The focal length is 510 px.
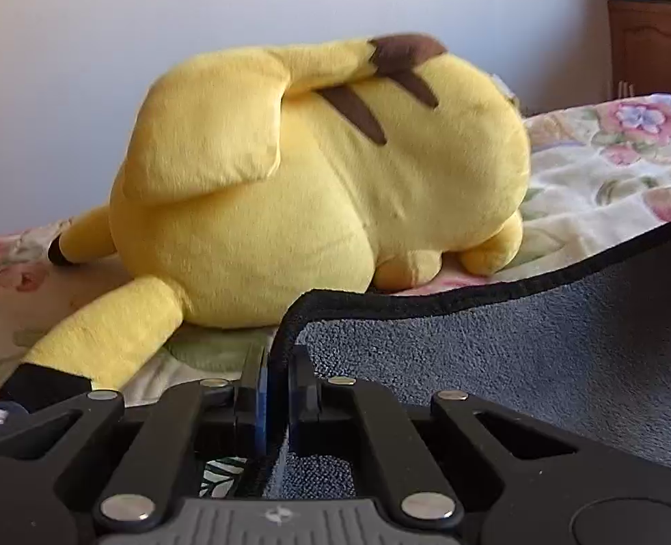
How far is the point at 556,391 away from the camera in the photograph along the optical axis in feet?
0.620

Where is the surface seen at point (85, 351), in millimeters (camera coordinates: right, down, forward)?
(-165, 55, 309)

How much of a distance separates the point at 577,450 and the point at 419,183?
35.8 centimetres

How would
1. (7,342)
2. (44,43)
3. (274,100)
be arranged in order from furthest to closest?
1. (44,43)
2. (7,342)
3. (274,100)

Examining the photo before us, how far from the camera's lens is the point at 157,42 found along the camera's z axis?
120.0cm

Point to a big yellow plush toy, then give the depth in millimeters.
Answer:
(318, 191), 390 millimeters

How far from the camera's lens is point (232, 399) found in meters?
0.105

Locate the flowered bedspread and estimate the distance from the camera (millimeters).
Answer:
[639, 157], 655 millimeters

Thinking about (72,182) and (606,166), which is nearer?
(606,166)

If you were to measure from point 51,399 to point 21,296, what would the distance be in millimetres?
258

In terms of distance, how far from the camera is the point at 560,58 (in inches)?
58.21

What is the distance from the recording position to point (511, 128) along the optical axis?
1.395 feet

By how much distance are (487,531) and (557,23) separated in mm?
1760

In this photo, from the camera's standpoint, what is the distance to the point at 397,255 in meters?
0.433

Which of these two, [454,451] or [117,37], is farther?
[117,37]

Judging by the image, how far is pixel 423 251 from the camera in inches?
17.26

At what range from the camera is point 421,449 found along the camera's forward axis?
3.08 inches

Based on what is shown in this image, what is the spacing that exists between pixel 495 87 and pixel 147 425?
44.1cm

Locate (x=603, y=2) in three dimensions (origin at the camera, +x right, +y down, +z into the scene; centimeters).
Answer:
(96.3, -90.9, 141.0)

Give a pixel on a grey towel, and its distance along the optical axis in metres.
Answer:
(551, 355), 0.195 metres
